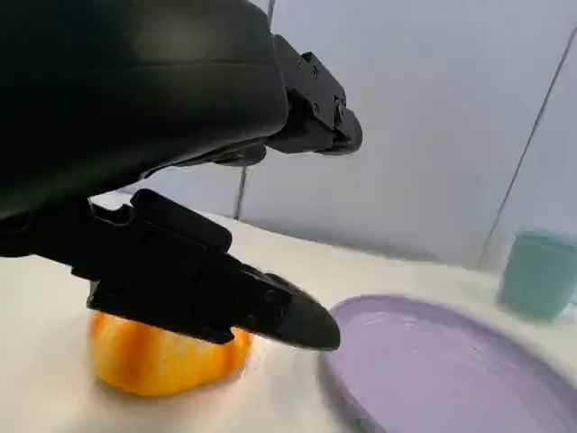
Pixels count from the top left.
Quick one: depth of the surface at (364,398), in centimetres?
24.3 centimetres.

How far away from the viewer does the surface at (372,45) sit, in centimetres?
45.1 centimetres.

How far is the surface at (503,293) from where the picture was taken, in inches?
17.0 inches.

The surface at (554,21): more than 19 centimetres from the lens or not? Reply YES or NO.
YES.

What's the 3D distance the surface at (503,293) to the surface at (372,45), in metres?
0.351 metres.

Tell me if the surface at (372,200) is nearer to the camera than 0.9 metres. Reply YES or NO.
YES.

